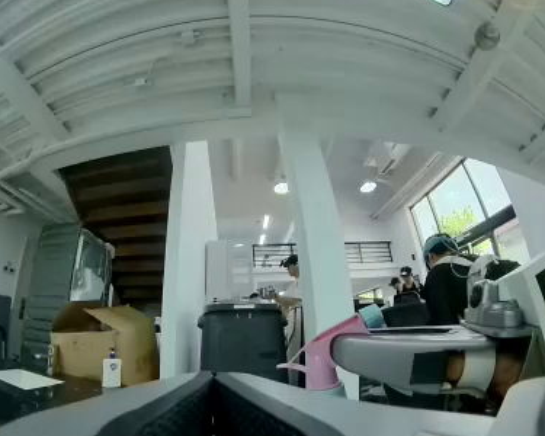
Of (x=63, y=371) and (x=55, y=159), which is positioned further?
(x=55, y=159)

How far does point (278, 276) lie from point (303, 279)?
507.0 cm

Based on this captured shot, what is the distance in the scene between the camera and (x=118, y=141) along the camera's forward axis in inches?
61.41

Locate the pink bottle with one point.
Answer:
(320,369)

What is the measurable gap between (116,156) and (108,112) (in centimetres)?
49.3

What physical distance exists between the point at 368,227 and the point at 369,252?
828 mm

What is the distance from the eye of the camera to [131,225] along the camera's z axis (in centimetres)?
223.3

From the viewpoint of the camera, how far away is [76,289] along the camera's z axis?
1144 mm

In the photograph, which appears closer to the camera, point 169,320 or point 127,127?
point 169,320

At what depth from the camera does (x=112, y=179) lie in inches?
76.01

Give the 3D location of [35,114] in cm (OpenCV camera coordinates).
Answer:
(-175.6, -99.4, 109.4)

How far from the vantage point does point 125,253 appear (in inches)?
89.94

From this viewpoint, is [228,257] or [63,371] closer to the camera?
[63,371]

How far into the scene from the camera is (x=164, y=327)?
1.07m

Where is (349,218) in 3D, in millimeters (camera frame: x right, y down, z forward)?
(2580, -23, 7649)

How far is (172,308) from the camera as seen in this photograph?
3.698 ft

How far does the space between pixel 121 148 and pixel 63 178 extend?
2.888ft

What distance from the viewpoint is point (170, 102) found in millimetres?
1637
